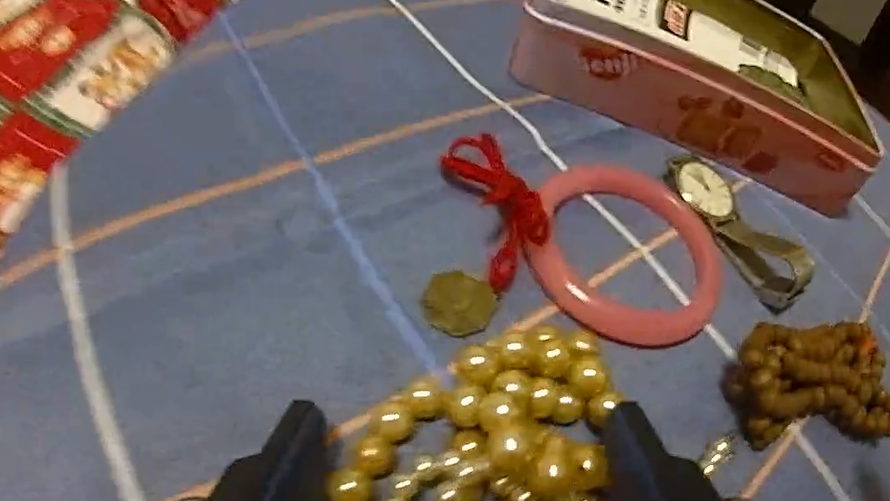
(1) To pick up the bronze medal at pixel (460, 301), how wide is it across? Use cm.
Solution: 2.3 centimeters
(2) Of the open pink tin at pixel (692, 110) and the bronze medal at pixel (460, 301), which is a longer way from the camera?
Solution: the open pink tin
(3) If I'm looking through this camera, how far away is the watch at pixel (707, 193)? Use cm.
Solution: 19.7 centimeters
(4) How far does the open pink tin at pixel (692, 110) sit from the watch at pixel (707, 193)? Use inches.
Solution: 1.7 inches
